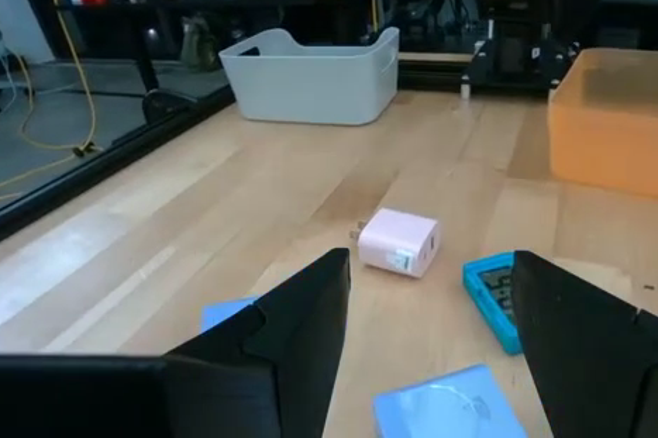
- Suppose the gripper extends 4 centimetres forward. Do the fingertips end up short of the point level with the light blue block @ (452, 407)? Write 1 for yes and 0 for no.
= 1
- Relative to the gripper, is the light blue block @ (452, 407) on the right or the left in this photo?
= right
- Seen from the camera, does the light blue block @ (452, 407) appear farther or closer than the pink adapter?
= closer
